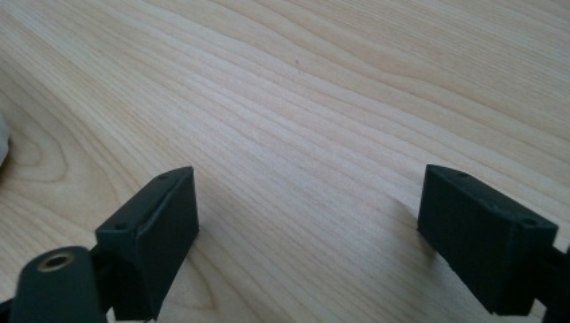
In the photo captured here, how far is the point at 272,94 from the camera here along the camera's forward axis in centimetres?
14.3

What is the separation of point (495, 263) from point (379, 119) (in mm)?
84

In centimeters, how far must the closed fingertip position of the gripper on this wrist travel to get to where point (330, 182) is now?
1.7

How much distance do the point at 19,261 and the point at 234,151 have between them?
0.305 feet

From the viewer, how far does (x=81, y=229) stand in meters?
0.12

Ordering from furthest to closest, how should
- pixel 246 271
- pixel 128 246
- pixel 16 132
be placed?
pixel 16 132 → pixel 246 271 → pixel 128 246

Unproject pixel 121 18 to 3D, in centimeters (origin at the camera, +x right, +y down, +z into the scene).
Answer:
(-9.2, -8.1, 16.4)

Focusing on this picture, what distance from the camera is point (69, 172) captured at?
12.9 cm

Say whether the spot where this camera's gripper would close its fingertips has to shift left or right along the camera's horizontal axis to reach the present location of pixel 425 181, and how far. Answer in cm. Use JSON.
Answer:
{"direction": "right", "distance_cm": 3.5}

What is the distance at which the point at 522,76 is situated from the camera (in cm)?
14.4

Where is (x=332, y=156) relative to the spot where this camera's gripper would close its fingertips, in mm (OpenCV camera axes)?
(13, -9, 18)

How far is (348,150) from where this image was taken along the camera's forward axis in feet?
0.43

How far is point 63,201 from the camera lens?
0.12 metres

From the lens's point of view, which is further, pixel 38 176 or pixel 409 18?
pixel 409 18

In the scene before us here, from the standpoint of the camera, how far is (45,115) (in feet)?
0.47

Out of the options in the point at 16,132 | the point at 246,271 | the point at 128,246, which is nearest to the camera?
the point at 128,246

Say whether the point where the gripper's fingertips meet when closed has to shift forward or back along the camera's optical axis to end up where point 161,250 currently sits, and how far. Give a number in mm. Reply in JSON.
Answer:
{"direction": "back", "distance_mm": 43}

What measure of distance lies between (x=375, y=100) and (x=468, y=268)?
8.7 cm

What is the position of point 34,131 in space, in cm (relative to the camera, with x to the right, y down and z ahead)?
(-12.0, -1.4, 13.9)

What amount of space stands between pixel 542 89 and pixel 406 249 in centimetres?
10.7

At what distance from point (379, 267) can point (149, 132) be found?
116 mm

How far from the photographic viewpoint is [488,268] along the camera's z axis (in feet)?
0.22

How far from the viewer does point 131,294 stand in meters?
0.06

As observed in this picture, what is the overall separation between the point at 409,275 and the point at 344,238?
27mm

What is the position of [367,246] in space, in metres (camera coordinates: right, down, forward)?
(0.032, 0.034, 0.114)

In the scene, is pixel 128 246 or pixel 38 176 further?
pixel 38 176
